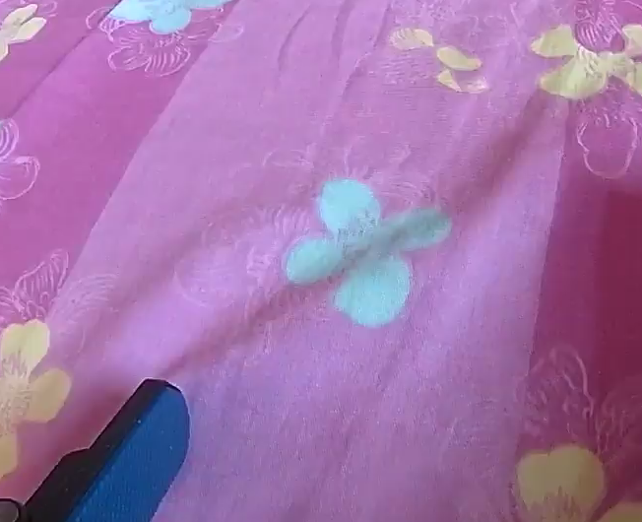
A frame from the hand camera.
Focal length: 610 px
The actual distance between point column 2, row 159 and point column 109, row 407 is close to 99 mm.
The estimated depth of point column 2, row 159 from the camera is 177 mm.
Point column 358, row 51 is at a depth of 174 mm.
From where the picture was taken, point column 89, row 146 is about 171 mm away.
